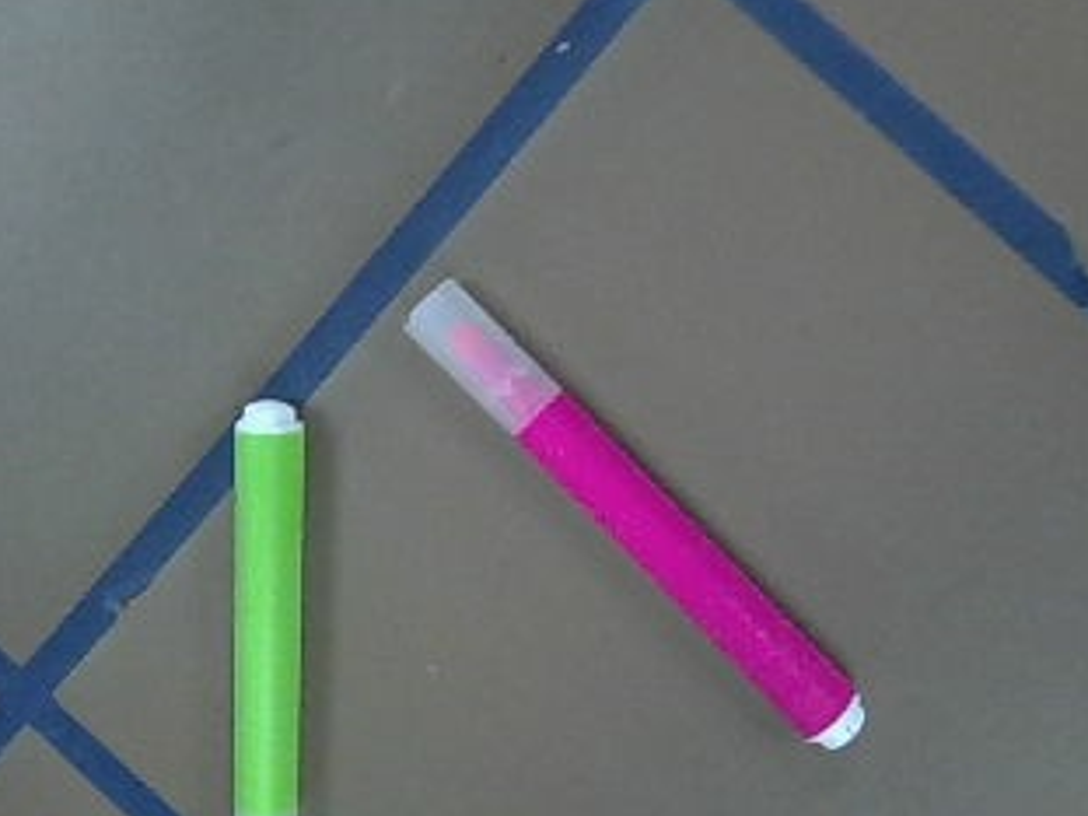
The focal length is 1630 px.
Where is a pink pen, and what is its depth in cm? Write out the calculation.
Position in the image: (463, 341)
Edge pixels: (425, 299), (852, 733)
Size in the image = sqrt((852 - 425)**2 + (733 - 299)**2) = 609 px
Real size ~ 13.3 cm
Depth = focal length * real size / size in the image = 1630 * 13.3 / 609 = 35.6 cm
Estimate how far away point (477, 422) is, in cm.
36.9
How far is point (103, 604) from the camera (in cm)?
39.6
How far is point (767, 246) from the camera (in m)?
0.349
